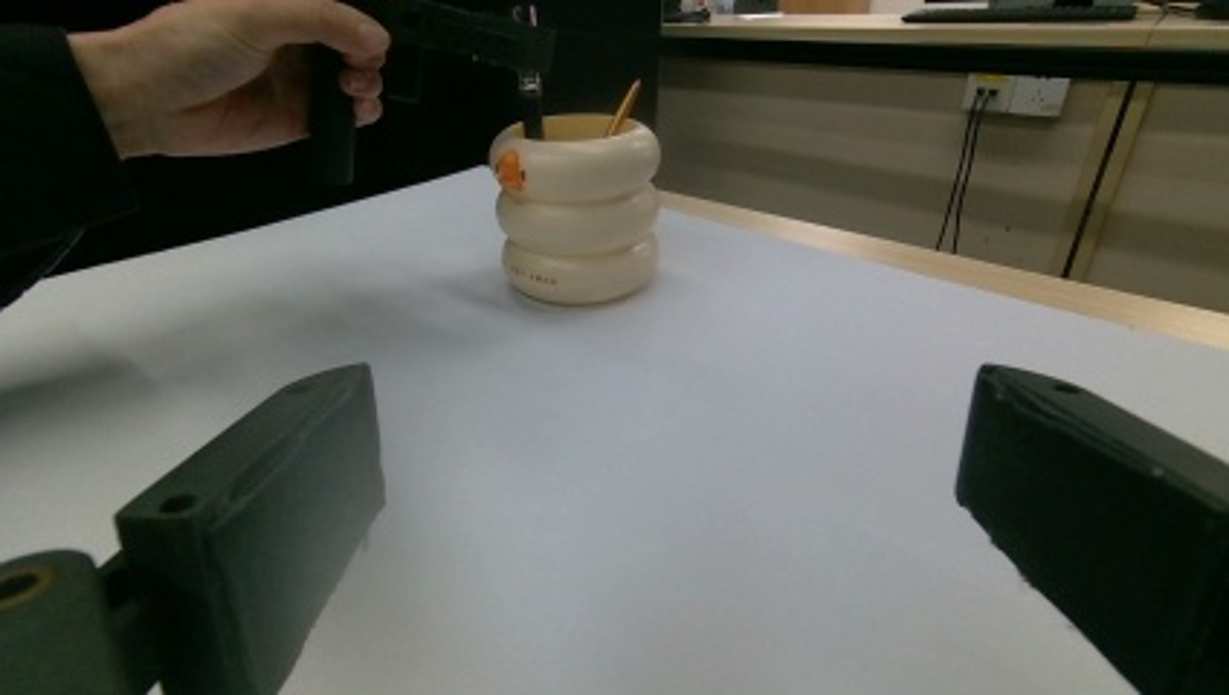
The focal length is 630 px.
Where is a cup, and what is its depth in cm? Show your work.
Location: (578, 204)
Opposite edges: (497, 208), (656, 208)
Apparent size = 656 - 497 = 159 px
True size ≈ 9.5 cm
Distance from the camera = focal length × true size / apparent size = 630 × 9.5 / 159 = 37.6 cm
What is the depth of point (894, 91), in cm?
135.2
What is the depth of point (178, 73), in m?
0.284
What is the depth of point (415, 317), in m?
0.386
